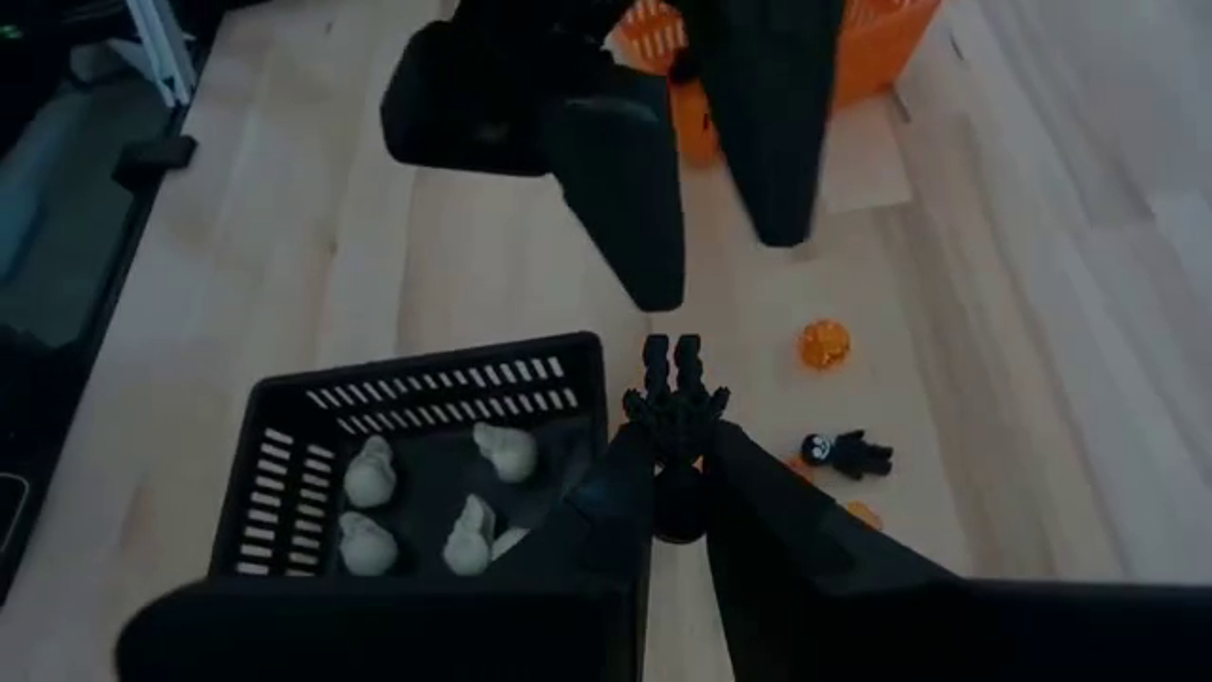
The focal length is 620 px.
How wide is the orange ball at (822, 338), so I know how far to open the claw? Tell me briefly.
Side to side, the width of the orange ball at (822, 338) is about 2.0 centimeters.
